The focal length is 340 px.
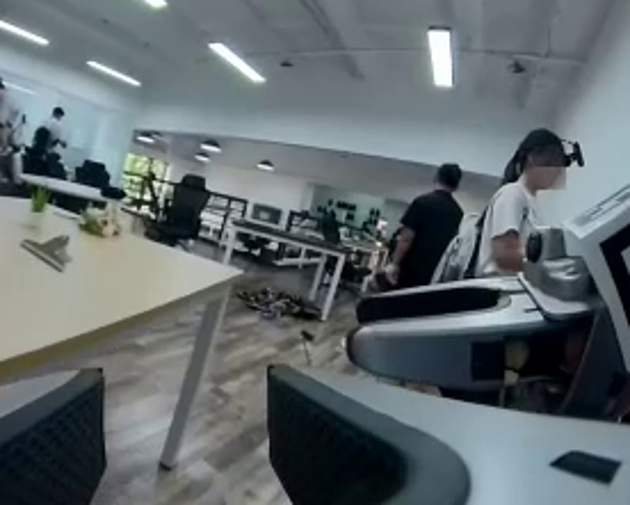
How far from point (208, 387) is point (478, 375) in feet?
5.96

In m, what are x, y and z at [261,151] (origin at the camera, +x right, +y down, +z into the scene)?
(-0.858, -1.711, 5.733)

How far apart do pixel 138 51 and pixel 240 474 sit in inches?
252.40

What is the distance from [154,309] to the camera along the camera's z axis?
55.1cm

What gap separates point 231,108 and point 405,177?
10.314 ft

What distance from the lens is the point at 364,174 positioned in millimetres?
5857

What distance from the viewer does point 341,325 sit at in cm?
380.2

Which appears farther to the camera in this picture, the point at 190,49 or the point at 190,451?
the point at 190,49

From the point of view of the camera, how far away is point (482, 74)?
15.157 ft

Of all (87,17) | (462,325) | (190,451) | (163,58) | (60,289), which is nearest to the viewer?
(462,325)

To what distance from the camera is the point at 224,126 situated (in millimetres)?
5530

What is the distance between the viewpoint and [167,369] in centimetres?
175.7

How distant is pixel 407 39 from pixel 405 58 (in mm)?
505

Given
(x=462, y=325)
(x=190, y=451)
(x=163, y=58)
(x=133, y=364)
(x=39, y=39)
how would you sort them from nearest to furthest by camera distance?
(x=462, y=325) < (x=190, y=451) < (x=133, y=364) < (x=39, y=39) < (x=163, y=58)

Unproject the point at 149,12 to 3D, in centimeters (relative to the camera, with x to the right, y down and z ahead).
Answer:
(-231.8, -373.6, 410.2)

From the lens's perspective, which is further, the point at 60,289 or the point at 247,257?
the point at 247,257

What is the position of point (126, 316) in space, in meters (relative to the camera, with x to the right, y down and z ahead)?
(-0.279, 0.107, 0.474)

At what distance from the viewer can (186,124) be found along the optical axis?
536.0 cm

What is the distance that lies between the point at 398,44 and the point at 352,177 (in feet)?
7.21

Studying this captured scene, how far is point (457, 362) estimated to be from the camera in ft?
0.60

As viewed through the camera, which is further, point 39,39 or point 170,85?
point 170,85

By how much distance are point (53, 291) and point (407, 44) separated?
5128 millimetres

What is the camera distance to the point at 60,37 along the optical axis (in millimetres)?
3891
